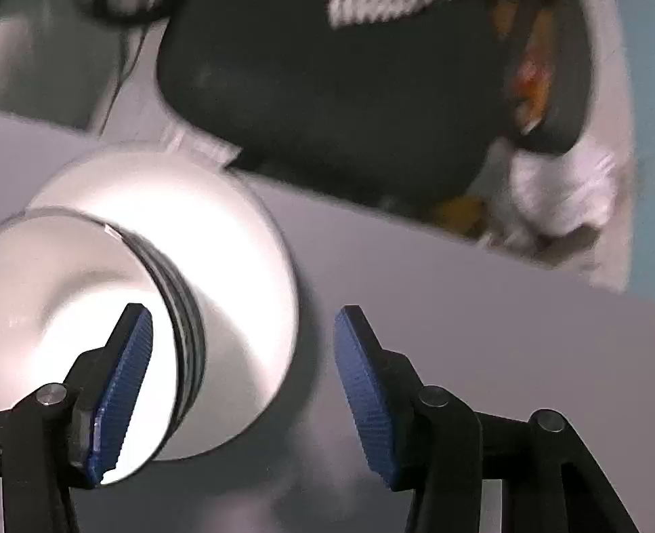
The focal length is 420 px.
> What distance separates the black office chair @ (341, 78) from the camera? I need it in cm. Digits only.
48.6
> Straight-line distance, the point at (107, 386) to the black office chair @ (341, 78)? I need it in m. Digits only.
0.488
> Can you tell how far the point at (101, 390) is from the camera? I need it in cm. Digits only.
7.8
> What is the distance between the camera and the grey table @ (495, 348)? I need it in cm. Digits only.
25.7
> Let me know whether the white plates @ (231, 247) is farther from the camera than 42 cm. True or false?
False.
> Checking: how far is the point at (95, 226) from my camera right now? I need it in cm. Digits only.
13.0
